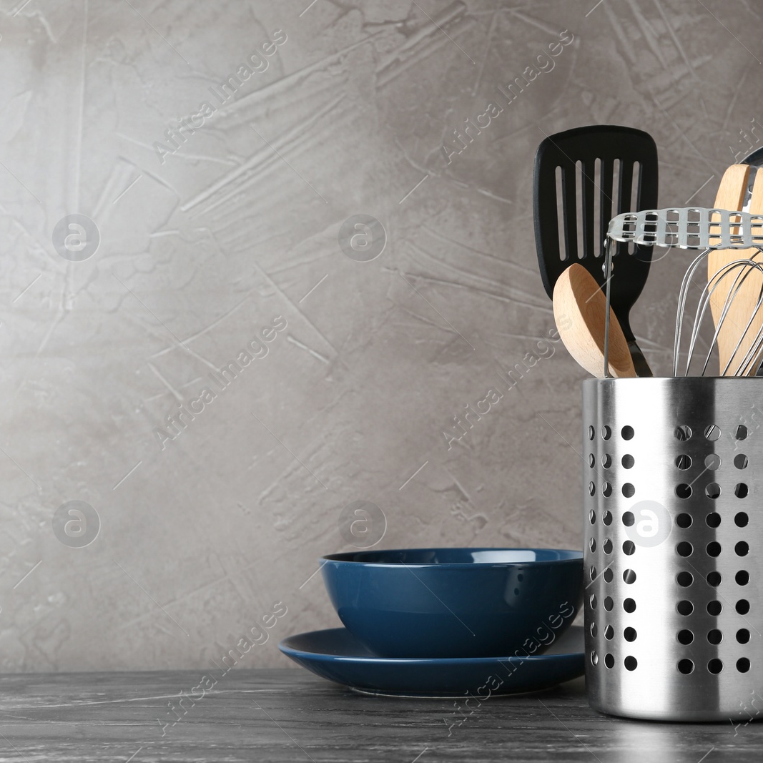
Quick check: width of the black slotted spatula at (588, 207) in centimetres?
Just about 7.0 cm.
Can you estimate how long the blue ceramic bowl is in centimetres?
About 13.6 cm.
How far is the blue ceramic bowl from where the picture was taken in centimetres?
79.3 cm or so.
